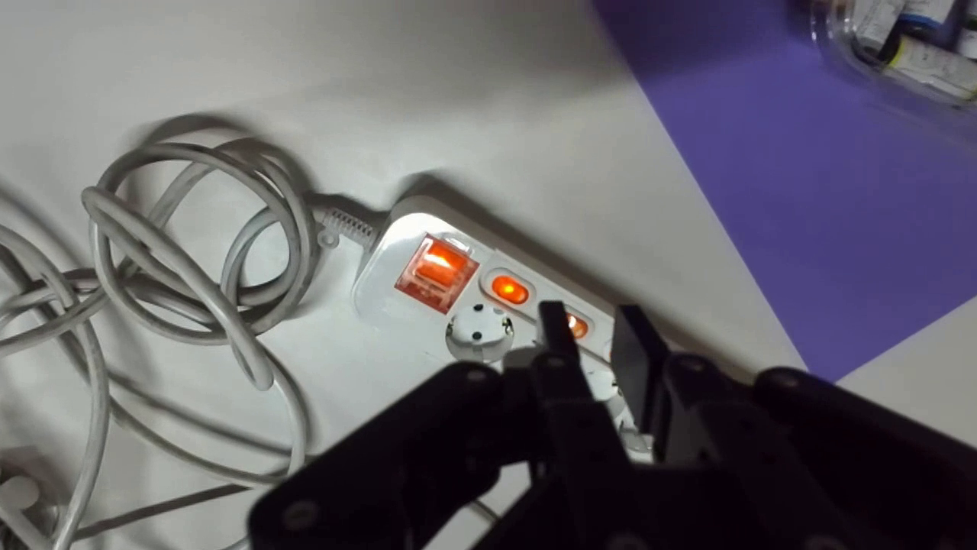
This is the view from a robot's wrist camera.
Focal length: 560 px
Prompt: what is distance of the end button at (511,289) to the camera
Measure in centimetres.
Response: 30.3 cm.

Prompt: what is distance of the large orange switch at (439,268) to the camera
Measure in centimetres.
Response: 29.3 cm.

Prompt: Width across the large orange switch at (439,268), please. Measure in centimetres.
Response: 3.2 cm.

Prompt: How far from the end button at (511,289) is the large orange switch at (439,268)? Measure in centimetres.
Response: 4.1 cm.

